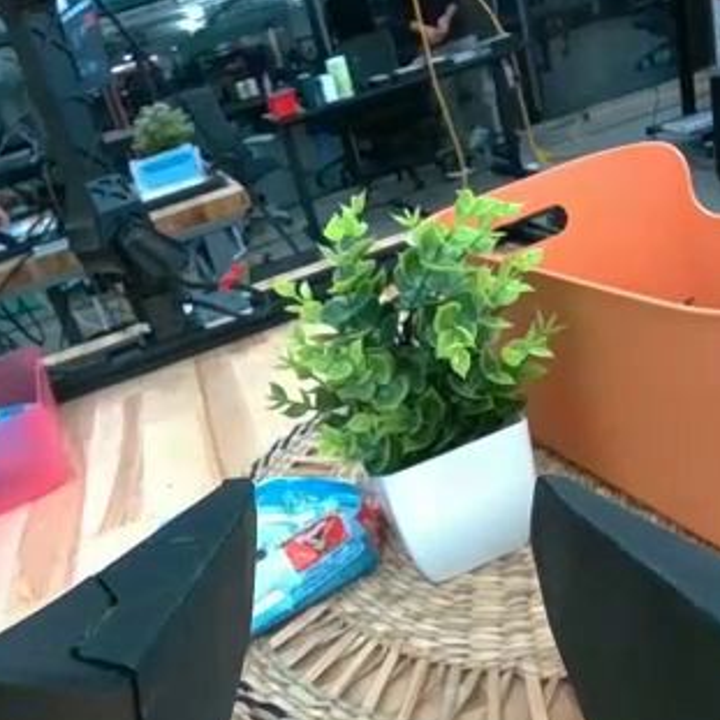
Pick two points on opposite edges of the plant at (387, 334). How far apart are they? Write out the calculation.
Physical span ≈ 11.1 cm
Opposite edges: (292, 339), (555, 327)
Apparent span = sqrt((555 - 292)^2 + (339 - 327)^2) = 263 px
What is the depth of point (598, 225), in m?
0.484
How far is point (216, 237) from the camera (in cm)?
180.1
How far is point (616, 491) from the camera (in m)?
0.356
